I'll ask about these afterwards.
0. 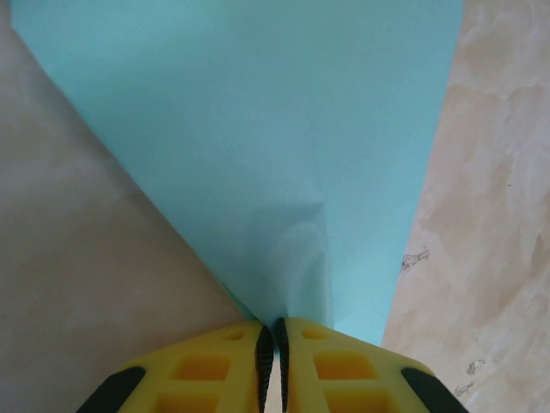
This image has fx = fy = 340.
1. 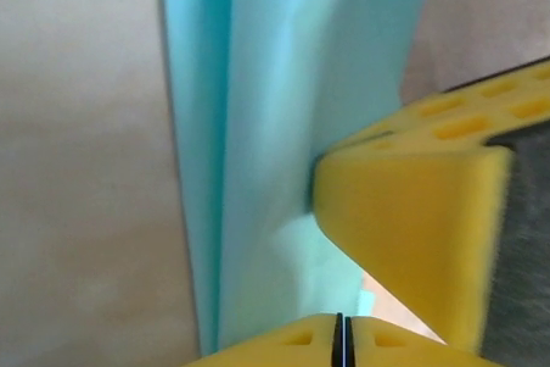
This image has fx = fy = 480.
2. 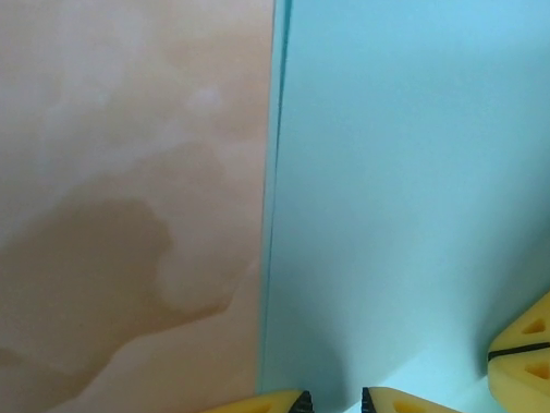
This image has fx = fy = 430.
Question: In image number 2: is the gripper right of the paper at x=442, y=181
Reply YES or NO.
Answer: NO

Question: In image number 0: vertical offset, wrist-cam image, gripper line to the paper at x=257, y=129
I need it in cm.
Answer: up 5.4

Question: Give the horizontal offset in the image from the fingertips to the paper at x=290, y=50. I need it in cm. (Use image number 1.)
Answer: left 1.0

